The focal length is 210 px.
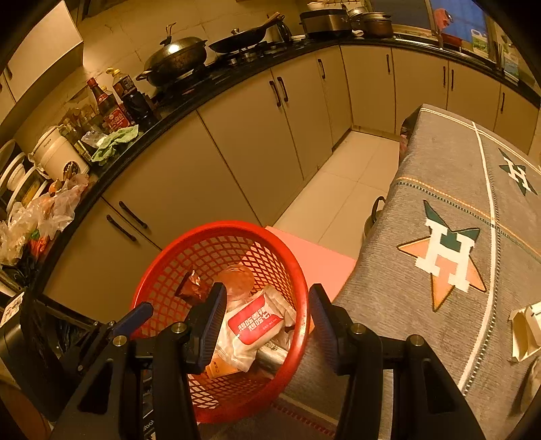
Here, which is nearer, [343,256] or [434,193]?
[434,193]

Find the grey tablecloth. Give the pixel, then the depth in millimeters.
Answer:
(423, 304), 121 millimeters

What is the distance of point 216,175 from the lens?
28.37 inches

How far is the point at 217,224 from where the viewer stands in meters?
0.23

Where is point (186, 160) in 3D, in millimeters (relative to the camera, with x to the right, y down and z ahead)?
(-257, -236, 605)

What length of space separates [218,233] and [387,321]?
0.19 meters

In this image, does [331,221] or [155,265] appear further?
[331,221]

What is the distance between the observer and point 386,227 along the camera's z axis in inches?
6.55

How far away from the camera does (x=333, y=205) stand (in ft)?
3.61

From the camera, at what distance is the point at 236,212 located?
0.88 m

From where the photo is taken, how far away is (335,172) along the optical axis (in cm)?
122.8

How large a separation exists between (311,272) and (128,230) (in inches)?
21.39

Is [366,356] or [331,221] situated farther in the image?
[331,221]

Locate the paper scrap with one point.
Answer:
(524, 330)

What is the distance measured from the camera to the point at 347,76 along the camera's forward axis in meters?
1.04

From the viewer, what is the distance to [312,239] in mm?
1027

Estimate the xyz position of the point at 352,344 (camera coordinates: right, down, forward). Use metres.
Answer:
(0.035, 0.045, 0.071)

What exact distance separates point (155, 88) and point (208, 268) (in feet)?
3.34

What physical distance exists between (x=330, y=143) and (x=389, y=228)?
1270mm
